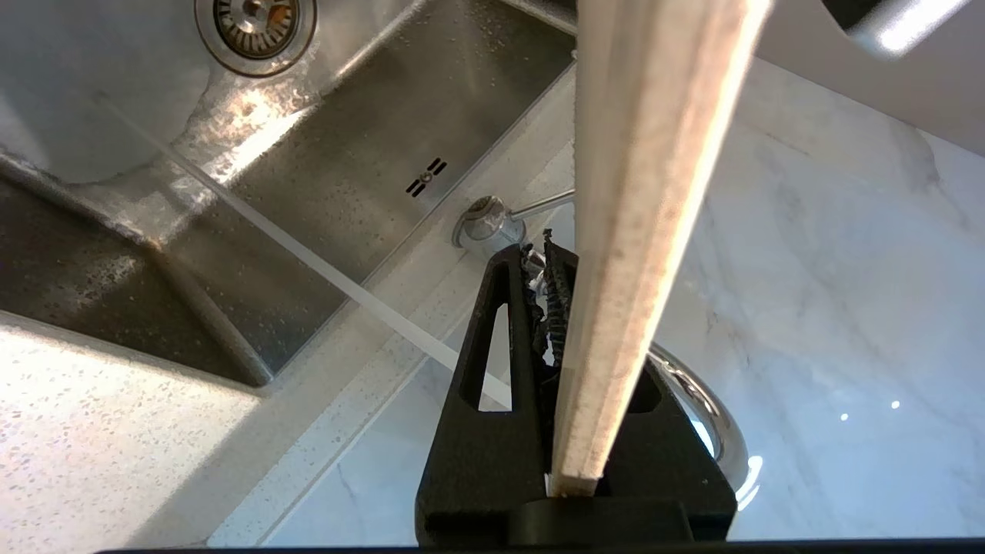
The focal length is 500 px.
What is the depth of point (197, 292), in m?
0.491
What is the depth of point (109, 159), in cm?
42.1
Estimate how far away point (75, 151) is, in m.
0.399
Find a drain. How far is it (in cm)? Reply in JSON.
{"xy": [255, 31], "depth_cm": 44.7}
